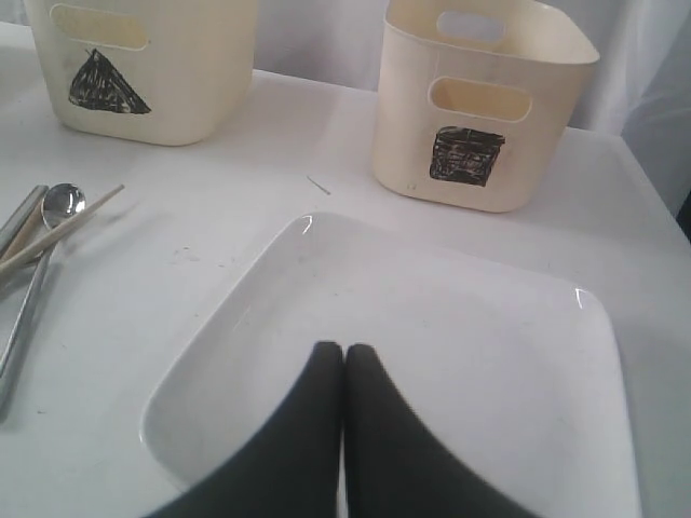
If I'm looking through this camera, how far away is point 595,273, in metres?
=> 0.437 metres.
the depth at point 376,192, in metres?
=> 0.512 metres.
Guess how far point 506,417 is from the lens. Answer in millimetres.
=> 312 millimetres.
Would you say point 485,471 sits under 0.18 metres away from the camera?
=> No.
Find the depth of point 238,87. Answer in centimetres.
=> 62.2 centimetres.
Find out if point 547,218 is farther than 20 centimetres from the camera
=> Yes.
